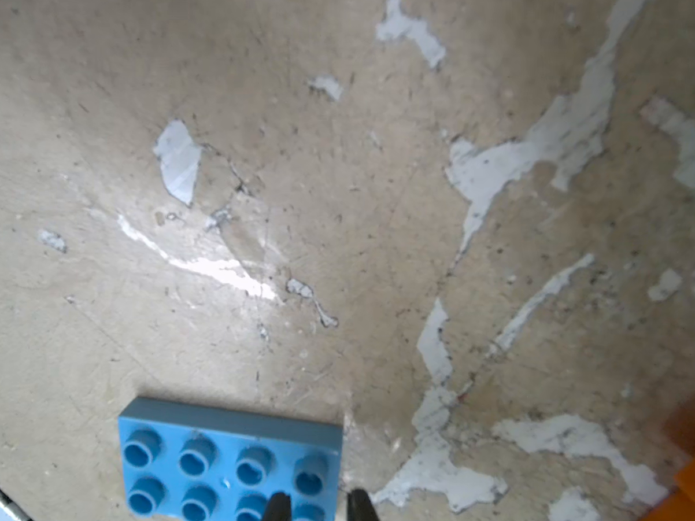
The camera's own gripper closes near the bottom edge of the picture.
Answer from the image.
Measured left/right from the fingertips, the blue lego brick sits 28 mm left.
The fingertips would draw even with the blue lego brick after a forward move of 16 mm.
